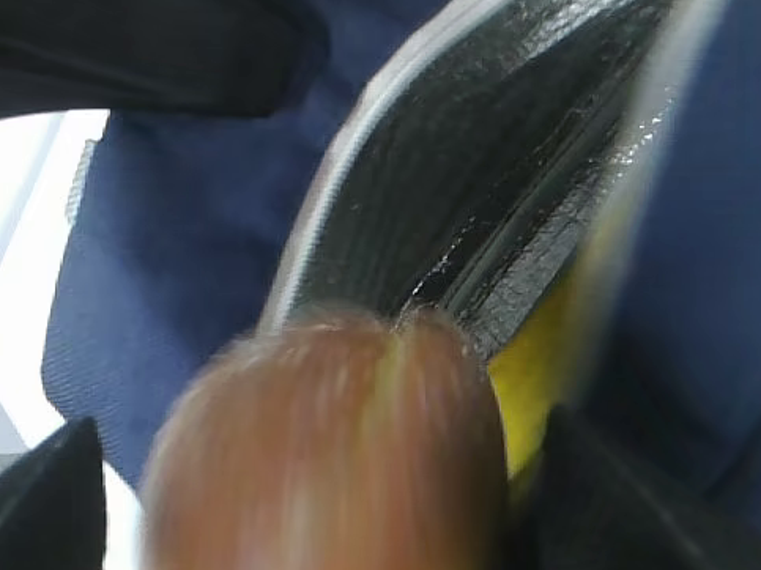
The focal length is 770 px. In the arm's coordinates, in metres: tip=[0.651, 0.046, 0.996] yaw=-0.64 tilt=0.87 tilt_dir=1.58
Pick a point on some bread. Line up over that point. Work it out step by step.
Bread: at (325, 507)
Spot straight below the gripper: (321, 467)
Offset right in the image ≈ 0.012 m
Offset up in the image ≈ -0.006 m
Image right, in the arm's axes = (cos(yaw), sin(yaw)) = (cos(-0.64), sin(-0.64)) = (0.802, -0.597)
Image up, in the arm's axes = (-sin(yaw), cos(yaw)) = (0.597, 0.802)
Move = offset right · image right + offset up · image up = 0.012 · (0.802, -0.597) + (-0.006) · (0.597, 0.802) = (0.006, -0.012) m
New position = tip + move = (0.651, 0.046) + (0.006, -0.012) = (0.657, 0.034) m
Length of the move = √(0.006² + (-0.012)²) = 0.013 m
Lined up already (within 0.02 m)? 0.013 < 0.02, so yes
